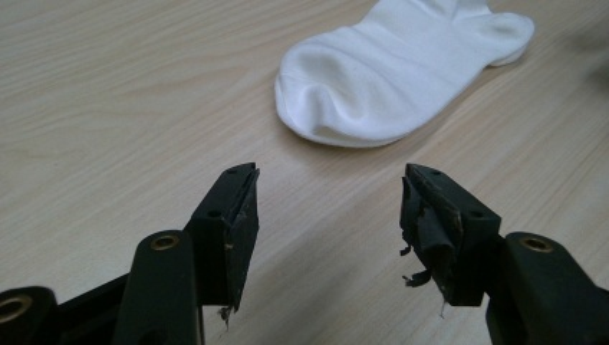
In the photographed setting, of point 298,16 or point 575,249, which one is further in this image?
point 298,16

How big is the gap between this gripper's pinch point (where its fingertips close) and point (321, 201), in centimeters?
2.9

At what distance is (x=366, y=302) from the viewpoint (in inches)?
4.74

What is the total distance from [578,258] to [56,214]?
0.226 m

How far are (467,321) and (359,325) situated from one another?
42 mm

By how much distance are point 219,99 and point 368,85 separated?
8.0 centimetres

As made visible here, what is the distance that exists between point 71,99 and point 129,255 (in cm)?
9.8

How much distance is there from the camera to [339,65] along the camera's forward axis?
158 millimetres

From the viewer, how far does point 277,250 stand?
129 mm

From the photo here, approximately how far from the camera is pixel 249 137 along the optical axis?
0.520ft

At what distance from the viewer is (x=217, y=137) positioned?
157 mm

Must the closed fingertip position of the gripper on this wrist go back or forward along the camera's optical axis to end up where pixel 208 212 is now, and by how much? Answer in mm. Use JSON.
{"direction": "back", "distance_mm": 40}

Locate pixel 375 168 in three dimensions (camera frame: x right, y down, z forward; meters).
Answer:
(0.035, -0.002, 0.153)

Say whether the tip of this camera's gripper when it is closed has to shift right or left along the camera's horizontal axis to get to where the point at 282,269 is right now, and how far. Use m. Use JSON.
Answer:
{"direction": "left", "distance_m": 0.019}

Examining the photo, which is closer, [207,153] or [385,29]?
[207,153]

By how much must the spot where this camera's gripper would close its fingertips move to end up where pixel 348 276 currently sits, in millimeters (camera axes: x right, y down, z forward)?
(8, 34, 12)

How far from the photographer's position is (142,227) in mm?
130

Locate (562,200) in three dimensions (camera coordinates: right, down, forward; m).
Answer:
(0.125, 0.014, 0.151)

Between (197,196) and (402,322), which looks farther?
(197,196)

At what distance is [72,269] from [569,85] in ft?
0.933

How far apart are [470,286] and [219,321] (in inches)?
3.43

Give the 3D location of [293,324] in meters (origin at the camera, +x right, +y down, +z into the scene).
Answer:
(-0.004, 0.056, 0.115)

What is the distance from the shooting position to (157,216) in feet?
0.438

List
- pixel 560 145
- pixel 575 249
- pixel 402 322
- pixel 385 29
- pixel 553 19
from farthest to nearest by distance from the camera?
pixel 553 19 → pixel 385 29 → pixel 560 145 → pixel 575 249 → pixel 402 322

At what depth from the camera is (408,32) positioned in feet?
0.650

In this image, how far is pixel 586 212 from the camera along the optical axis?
0.486 feet

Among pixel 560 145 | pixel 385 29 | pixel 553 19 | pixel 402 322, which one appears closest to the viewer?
pixel 402 322
